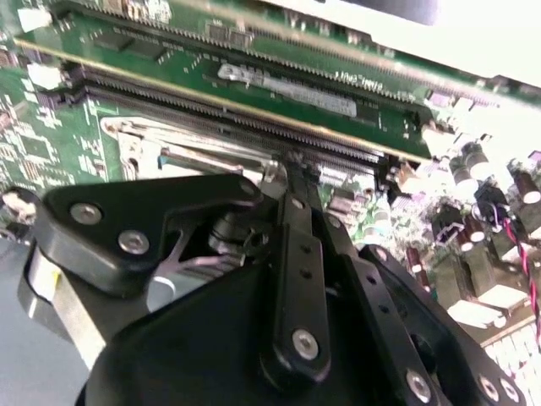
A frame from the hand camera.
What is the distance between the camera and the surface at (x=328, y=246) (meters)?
0.109 m
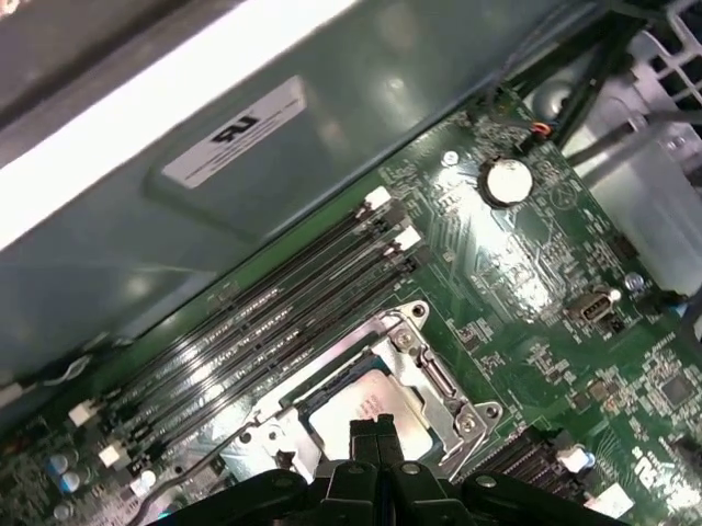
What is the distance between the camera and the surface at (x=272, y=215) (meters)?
0.163 m
